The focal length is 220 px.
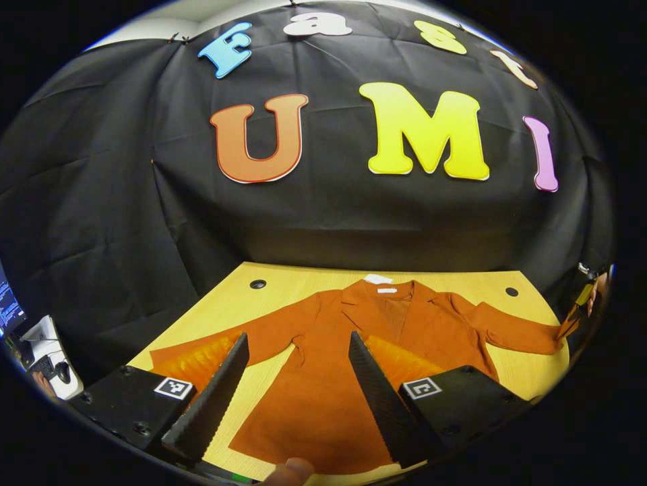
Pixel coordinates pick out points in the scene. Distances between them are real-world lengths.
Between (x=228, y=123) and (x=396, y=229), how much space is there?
620 millimetres

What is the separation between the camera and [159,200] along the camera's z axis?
0.62 m

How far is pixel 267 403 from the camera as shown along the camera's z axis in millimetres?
256

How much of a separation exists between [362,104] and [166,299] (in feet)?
3.40

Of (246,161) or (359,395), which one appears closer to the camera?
(359,395)

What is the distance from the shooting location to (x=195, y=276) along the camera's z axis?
2.528 feet

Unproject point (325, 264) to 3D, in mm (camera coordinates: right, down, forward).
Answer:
(6, 83, 719)

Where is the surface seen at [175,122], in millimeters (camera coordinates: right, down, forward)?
(-507, -496, 513)

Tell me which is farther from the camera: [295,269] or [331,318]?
[295,269]

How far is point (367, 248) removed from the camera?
64.0 cm

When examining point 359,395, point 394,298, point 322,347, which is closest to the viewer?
point 359,395

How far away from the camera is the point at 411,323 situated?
43.8 centimetres

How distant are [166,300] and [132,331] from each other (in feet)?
0.80

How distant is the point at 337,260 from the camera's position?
695 mm

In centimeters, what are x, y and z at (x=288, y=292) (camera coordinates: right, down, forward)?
(-10.2, 16.7, 61.8)

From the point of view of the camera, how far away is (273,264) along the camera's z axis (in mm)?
781

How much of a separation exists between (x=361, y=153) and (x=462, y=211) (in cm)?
33.4

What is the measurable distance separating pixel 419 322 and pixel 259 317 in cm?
39.2

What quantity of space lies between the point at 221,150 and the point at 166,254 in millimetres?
491

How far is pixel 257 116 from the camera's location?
20.02 inches

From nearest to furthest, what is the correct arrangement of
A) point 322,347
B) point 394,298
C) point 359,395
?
point 359,395, point 322,347, point 394,298

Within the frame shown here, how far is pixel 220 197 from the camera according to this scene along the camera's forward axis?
617 millimetres
